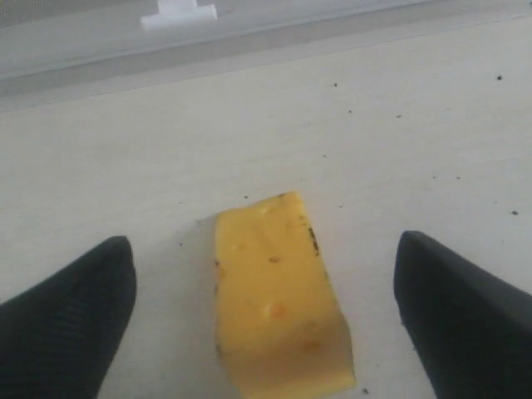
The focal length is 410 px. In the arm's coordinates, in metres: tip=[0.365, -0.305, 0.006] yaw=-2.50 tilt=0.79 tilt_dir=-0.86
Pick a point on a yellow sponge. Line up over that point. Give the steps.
Yellow sponge: at (278, 308)
Spot straight below the gripper: (270, 290)
Offset right in the picture ~ 0.003 m
Offset up in the picture ~ -0.008 m
Picture right, in the arm's axes = (cos(yaw), sin(yaw)) = (cos(-2.50), sin(-2.50)) = (-0.801, -0.598)
Picture up, in the arm's axes = (-sin(yaw), cos(yaw)) = (0.598, -0.801)
Move = offset right * picture right + offset up * picture up = 0.003 * (-0.801, -0.598) + (-0.008) * (0.598, -0.801) = (-0.007, 0.005) m
New position = tip + move = (0.365, -0.305) + (-0.007, 0.005) = (0.358, -0.300) m
Distance to move = sqrt((-0.007)**2 + 0.005**2) = 0.009 m
Lined up already (within 0.02 m)? 0.009 < 0.02, so yes
